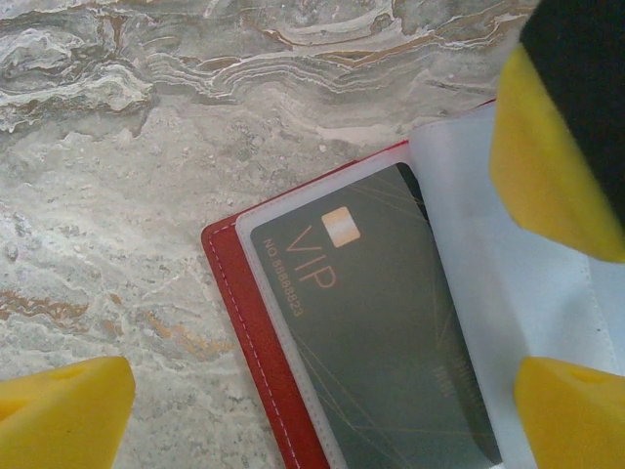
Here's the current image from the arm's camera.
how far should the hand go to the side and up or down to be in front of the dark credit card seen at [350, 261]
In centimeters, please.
Correction is 0.8 centimeters right and 1.6 centimeters up.

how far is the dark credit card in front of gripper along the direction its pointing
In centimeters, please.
3.0 centimeters or so.

